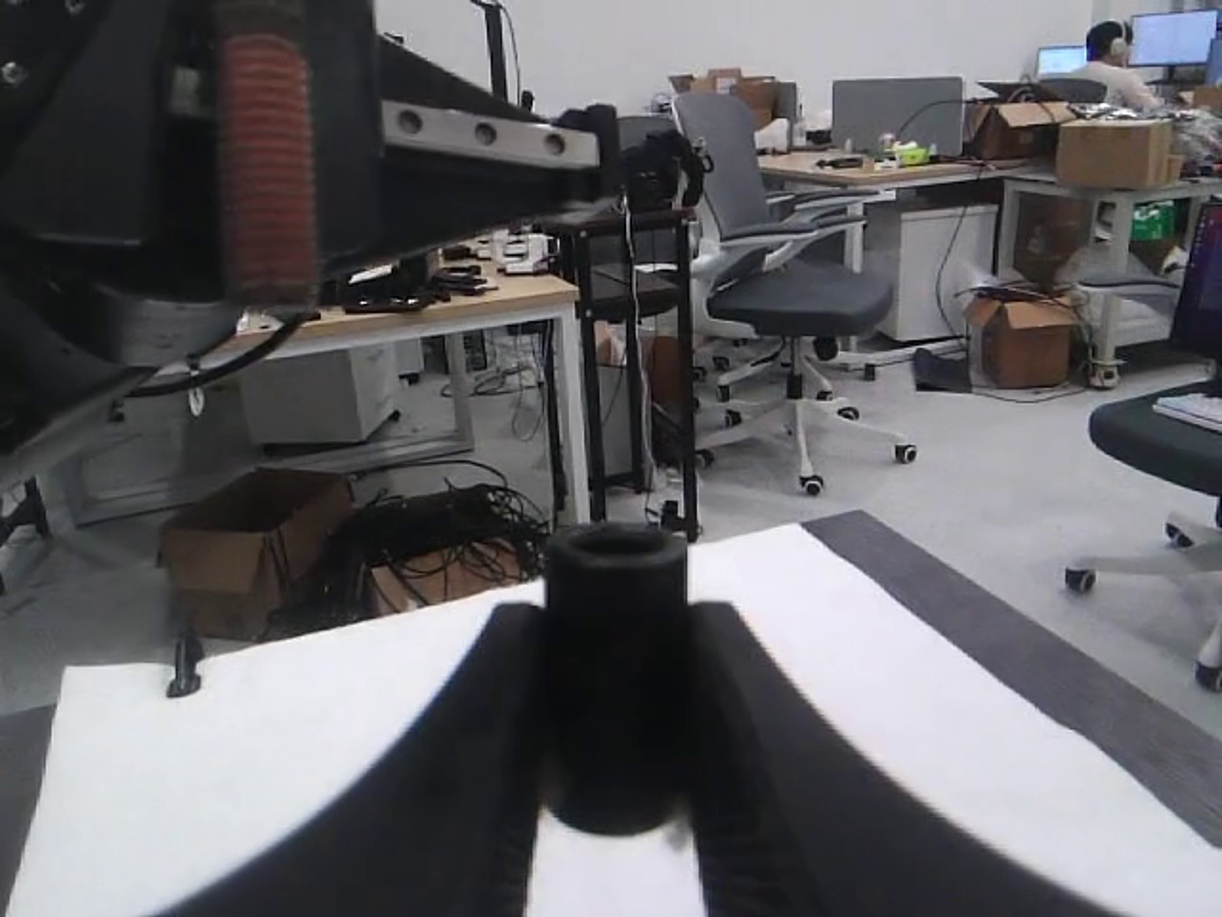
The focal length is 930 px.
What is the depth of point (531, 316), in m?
1.87
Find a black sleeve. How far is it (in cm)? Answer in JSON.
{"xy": [615, 667], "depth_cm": 10.6}
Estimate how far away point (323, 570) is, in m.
2.14
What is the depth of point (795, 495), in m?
2.67
